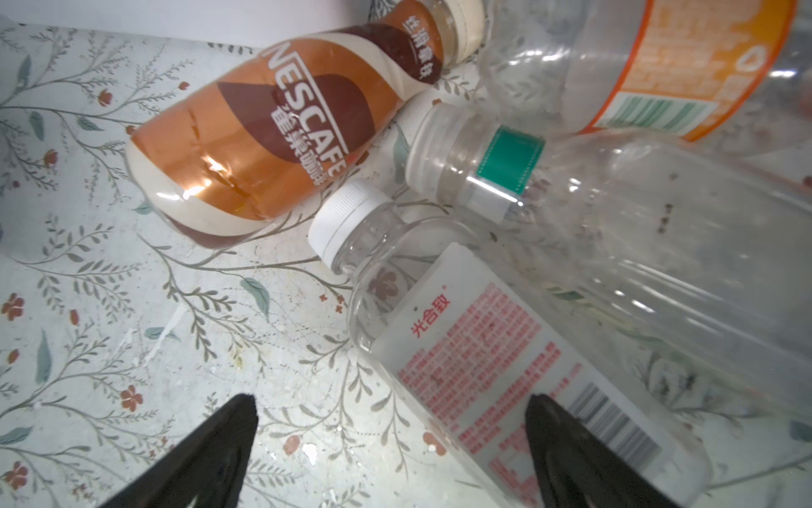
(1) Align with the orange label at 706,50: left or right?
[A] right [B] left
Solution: A
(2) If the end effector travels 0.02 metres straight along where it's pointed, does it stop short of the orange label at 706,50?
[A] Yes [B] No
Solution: A
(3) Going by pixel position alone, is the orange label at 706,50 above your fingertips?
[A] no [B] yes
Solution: B
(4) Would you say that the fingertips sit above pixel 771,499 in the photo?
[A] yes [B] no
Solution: A
